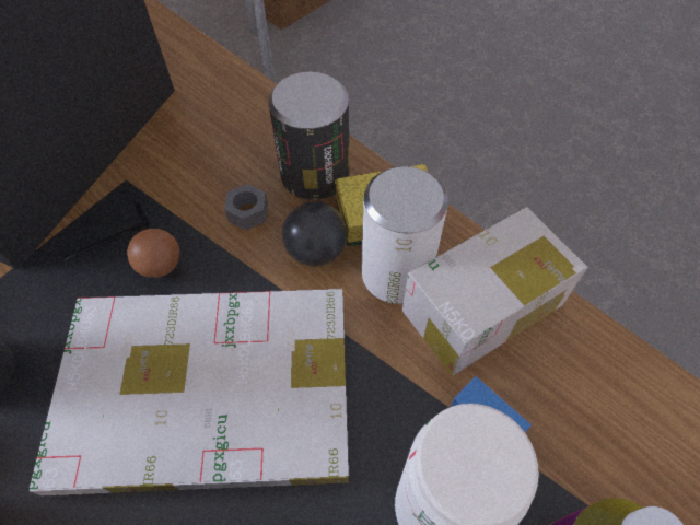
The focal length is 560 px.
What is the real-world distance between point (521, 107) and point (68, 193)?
1526mm

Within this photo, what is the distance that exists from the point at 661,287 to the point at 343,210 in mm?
1204

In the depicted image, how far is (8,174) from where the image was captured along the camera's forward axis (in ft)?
1.629

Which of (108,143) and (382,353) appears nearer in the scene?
(382,353)

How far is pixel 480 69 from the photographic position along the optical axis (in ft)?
6.160

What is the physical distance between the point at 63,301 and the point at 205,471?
0.734 feet

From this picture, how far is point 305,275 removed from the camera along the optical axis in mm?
539

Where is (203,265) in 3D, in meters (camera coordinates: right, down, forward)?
(-0.142, 0.003, 0.545)

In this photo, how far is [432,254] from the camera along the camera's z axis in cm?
46.6

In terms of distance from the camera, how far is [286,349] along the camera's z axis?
47.6 centimetres

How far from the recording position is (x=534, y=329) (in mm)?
506

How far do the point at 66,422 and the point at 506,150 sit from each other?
1.494 m

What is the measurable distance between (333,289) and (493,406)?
0.594ft

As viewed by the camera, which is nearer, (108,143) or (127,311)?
(127,311)

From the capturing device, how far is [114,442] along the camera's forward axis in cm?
43.6

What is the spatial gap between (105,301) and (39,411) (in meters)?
0.104

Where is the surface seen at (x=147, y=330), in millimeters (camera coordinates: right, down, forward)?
(-175, 59, 486)

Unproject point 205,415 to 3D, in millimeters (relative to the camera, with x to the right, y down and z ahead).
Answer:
(-115, 121, 446)

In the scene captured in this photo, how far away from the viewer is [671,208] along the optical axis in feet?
5.121

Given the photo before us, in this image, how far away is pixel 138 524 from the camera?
16.65 inches
